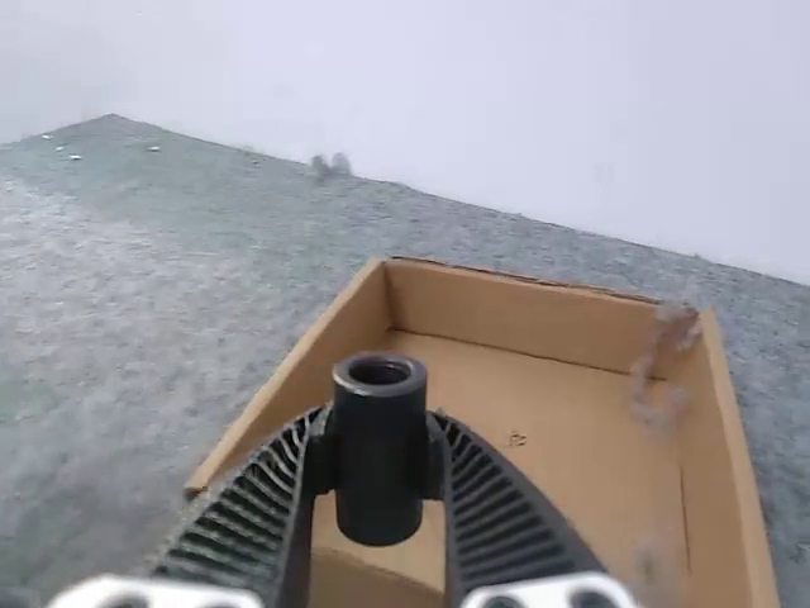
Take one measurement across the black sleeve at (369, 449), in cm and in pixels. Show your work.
True span ≈ 1.9 cm
Opposite edges: (334, 449), (429, 449)
Apparent span = 429 - 334 = 95 px
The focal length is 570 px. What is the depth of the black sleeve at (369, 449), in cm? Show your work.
Depth = focal length × true span / apparent span = 570 × 1.9 / 95 = 11.4 cm
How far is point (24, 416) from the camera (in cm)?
25.7
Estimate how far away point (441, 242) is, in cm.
43.2
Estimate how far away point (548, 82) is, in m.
0.404
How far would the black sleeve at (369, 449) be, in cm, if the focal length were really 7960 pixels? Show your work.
Depth = focal length × true span / apparent span = 7960 × 1.9 / 95 = 159.2 cm
